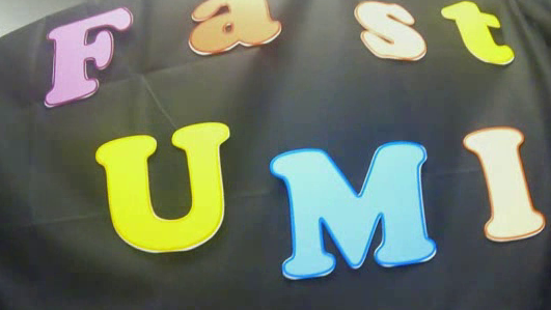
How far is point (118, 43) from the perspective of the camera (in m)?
0.88

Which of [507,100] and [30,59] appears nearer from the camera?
[507,100]

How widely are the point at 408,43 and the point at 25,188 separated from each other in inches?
44.01

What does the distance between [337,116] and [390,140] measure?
131mm

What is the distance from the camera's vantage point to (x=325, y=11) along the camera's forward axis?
84.0cm

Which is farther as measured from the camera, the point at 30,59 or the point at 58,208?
the point at 30,59

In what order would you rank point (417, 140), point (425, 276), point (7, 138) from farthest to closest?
1. point (7, 138)
2. point (417, 140)
3. point (425, 276)

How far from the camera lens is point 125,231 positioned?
0.73m

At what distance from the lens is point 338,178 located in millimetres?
717

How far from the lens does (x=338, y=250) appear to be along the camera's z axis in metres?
0.68

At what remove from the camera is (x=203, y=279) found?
2.242 feet

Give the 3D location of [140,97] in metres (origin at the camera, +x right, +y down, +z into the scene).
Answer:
(-0.335, -0.184, 0.822)

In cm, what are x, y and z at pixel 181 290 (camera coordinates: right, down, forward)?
(-21.3, 34.0, 67.9)

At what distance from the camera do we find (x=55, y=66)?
0.88 m

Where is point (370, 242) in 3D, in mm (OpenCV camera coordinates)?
(204, 202, 677)

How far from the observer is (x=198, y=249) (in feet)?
2.31

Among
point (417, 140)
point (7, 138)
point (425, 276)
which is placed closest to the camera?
point (425, 276)

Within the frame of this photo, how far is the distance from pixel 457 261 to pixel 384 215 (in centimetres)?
21.2

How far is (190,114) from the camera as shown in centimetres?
79.6

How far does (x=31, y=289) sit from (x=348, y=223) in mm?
869

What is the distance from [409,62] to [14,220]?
3.804 feet

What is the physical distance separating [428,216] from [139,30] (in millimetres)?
931

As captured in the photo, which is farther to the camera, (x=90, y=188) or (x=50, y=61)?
(x=50, y=61)
